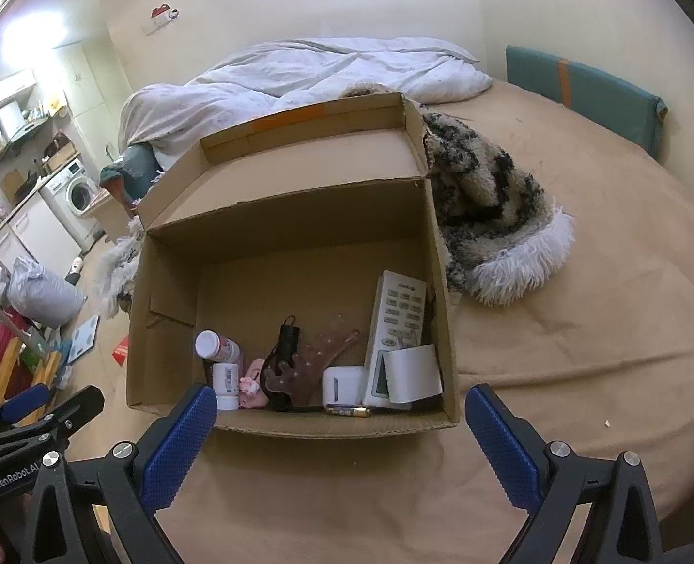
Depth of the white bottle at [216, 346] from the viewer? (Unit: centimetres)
Roughly 24.6 cm.

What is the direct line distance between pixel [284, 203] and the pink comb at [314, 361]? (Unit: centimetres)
Roughly 15.0 cm.

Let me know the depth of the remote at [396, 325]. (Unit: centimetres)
Roughly 24.9 cm.

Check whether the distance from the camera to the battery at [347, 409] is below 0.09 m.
No.

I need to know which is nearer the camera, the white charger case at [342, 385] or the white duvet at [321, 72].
The white charger case.

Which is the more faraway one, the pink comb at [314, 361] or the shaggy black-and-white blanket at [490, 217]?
The shaggy black-and-white blanket.

